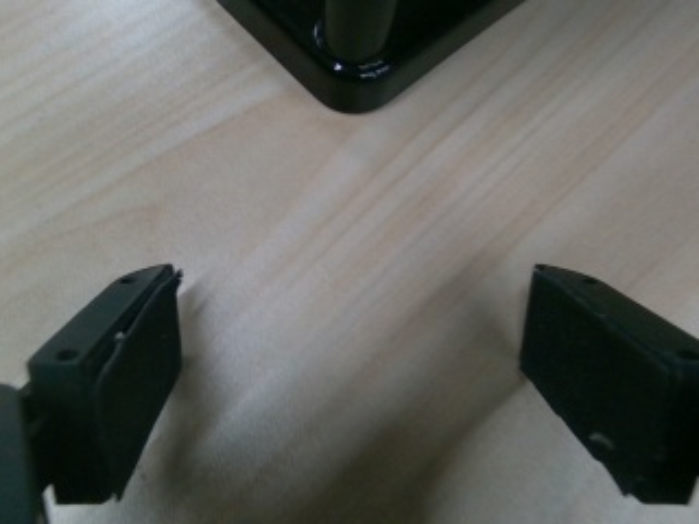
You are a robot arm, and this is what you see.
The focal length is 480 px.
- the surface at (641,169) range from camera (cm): 12.8
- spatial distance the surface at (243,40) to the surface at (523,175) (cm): 8.3
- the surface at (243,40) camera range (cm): 12.8
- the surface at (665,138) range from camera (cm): 13.2
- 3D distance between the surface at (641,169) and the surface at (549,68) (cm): 3.6
